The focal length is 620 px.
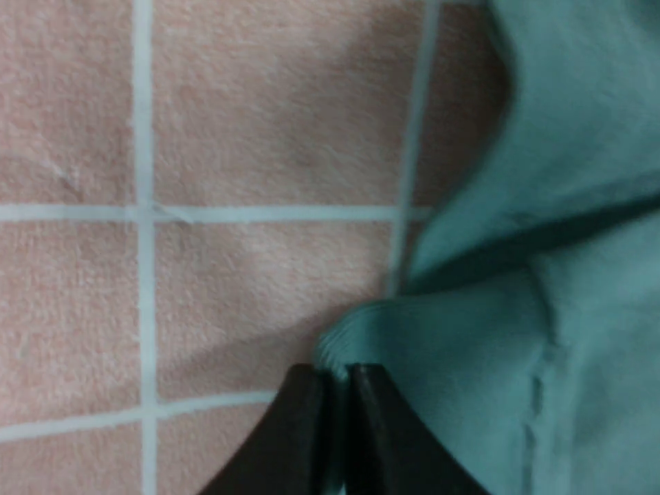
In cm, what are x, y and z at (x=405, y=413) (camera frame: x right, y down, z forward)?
(1.2, 2.5, 9.4)

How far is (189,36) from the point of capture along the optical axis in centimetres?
10.5

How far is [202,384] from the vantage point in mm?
127

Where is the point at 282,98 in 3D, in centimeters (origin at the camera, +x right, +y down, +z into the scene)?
(-0.8, -2.7, 11.2)

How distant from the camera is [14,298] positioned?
0.112 m

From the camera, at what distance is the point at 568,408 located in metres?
0.146

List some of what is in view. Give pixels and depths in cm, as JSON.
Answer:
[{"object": "ribbed cuff", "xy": [432, 344], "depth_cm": 12.9}]

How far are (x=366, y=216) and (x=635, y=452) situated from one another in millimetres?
96

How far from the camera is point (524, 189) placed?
126mm

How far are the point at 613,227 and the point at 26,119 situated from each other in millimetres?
118

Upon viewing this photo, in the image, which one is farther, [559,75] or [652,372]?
[652,372]

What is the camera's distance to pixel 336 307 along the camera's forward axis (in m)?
0.129

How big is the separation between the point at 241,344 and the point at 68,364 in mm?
33

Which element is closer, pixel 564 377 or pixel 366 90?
pixel 366 90

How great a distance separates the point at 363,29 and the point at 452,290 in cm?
5.6

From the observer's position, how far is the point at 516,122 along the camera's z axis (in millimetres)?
118

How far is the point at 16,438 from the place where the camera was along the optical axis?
12.0 centimetres
